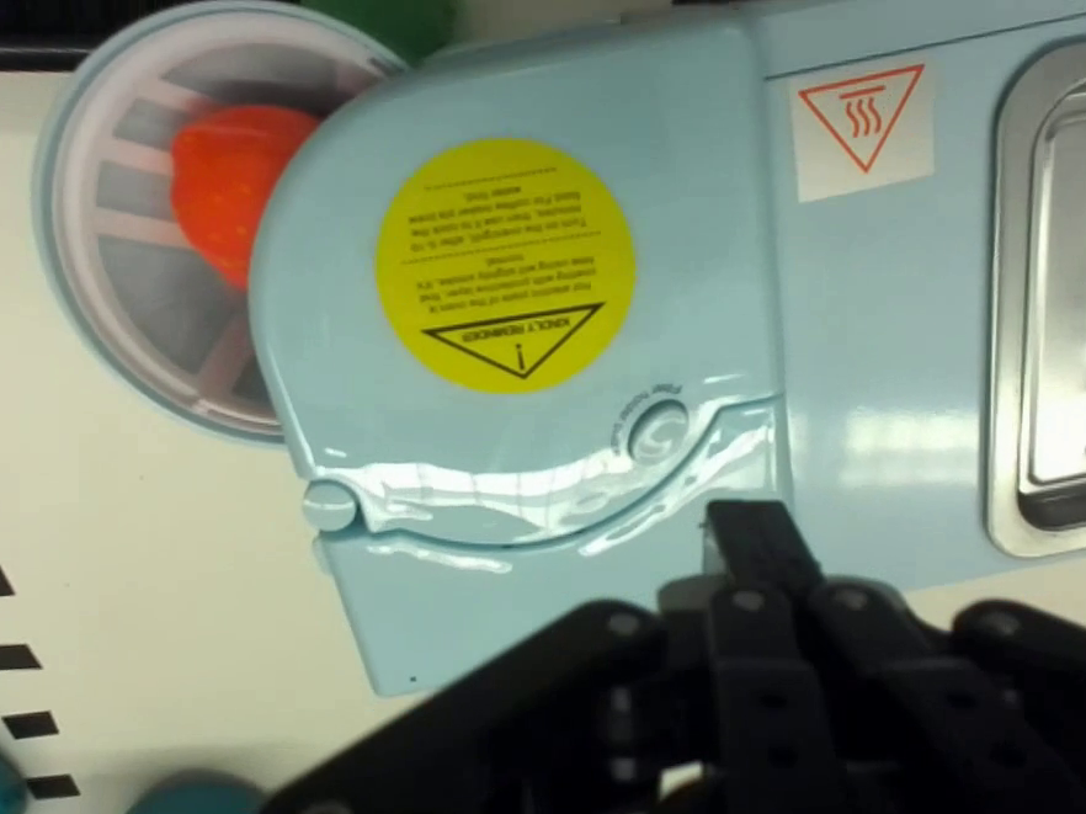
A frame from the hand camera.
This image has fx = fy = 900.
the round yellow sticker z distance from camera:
9 in
